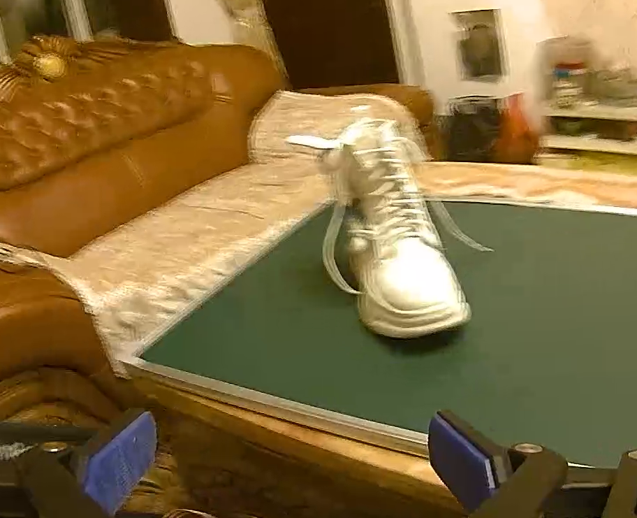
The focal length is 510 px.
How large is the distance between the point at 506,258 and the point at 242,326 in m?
0.394

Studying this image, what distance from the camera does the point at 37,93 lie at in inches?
61.37

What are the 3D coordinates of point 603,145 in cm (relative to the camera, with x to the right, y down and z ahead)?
(127.7, -52.8, 203.7)

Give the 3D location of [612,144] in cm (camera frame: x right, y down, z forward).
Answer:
(131.2, -53.5, 201.7)

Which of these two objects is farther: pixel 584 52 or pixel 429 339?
pixel 584 52

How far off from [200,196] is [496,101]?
1.610 metres

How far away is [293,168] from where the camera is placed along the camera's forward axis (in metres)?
1.748

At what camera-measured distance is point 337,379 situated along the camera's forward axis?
56.2 cm

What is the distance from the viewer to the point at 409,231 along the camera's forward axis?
62.2 cm

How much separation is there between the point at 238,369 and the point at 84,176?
3.919 feet

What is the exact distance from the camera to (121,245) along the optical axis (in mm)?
1384

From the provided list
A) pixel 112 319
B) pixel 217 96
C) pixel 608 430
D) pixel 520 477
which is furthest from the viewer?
pixel 217 96

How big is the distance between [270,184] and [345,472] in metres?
1.247

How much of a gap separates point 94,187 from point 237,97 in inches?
29.63

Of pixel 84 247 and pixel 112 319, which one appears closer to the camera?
pixel 112 319

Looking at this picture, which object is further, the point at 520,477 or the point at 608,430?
the point at 608,430

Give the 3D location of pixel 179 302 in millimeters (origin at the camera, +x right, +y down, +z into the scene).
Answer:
(-303, 92, 1104)

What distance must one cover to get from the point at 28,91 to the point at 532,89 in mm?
2213

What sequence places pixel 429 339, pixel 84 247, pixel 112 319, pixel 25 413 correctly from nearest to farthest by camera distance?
pixel 429 339 → pixel 25 413 → pixel 112 319 → pixel 84 247

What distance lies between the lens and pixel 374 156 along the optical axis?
623mm

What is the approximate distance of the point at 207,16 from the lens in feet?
8.863

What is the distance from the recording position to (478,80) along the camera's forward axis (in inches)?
97.87

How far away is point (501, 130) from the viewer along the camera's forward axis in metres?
2.380
